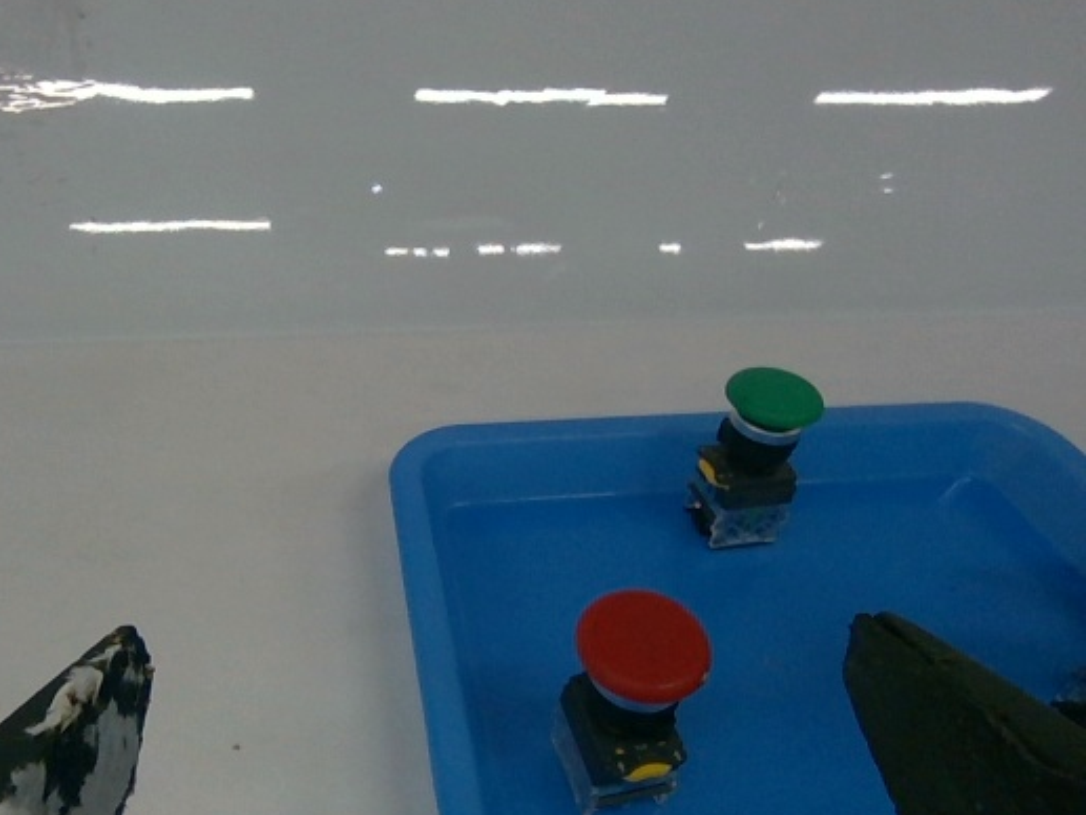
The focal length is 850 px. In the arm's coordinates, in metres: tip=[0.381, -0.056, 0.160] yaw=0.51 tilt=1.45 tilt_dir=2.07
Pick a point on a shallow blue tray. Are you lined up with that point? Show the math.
Shallow blue tray: at (933, 513)
Where the gripper would land if it went straight down: below the picture
Gap right in the picture: about 0.246 m
Gap up in the picture: about 0.236 m
Picture right, in the arm's axes = (cos(yaw), sin(yaw)) = (cos(0.51), sin(0.51)) = (0.873, 0.488)
Picture up, in the arm's axes = (-sin(yaw), cos(yaw)) = (-0.488, 0.873)
Move = gap right * picture right + gap up * picture up = 0.246 * (0.873, 0.488) + 0.236 * (-0.488, 0.873) = (0.100, 0.326) m
Goal = tip + move = (0.381, -0.056) + (0.100, 0.326) = (0.481, 0.270) m
Distance to move = sqrt(0.100^2 + 0.326^2) = 0.341 m
Lined up (within 0.02 m)? 0.341 >= 0.02, so no
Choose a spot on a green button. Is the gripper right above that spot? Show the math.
Green button: at (771, 398)
Where the gripper would land if it went straight down: below the picture
Gap right in the picture: about 0.137 m
Gap up in the picture: about 0.217 m
Picture right, in the arm's axes = (cos(yaw), sin(yaw)) = (cos(0.51), sin(0.51)) = (0.873, 0.488)
Picture up, in the arm's axes = (-sin(yaw), cos(yaw)) = (-0.488, 0.873)
Move = gap right * picture right + gap up * picture up = 0.137 * (0.873, 0.488) + 0.217 * (-0.488, 0.873) = (0.014, 0.256) m
Goal = tip + move = (0.381, -0.056) + (0.014, 0.256) = (0.395, 0.200) m
Distance to move = sqrt(0.014^2 + 0.256^2) = 0.256 m
Lined up (within 0.02 m)? 0.256 >= 0.02, so no
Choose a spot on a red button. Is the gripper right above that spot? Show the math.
Red button: at (645, 650)
Where the gripper would land if it went straight down: below the picture
Gap right in the picture: about 0.059 m
Gap up in the picture: about 0.089 m
Picture right, in the arm's axes = (cos(yaw), sin(yaw)) = (cos(0.51), sin(0.51)) = (0.873, 0.488)
Picture up, in the arm's axes = (-sin(yaw), cos(yaw)) = (-0.488, 0.873)
Move = gap right * picture right + gap up * picture up = 0.059 * (0.873, 0.488) + 0.089 * (-0.488, 0.873) = (0.008, 0.106) m
Goal = tip + move = (0.381, -0.056) + (0.008, 0.106) = (0.389, 0.050) m
Distance to move = sqrt(0.008^2 + 0.106^2) = 0.106 m
Lined up (within 0.02 m)? 0.106 >= 0.02, so no
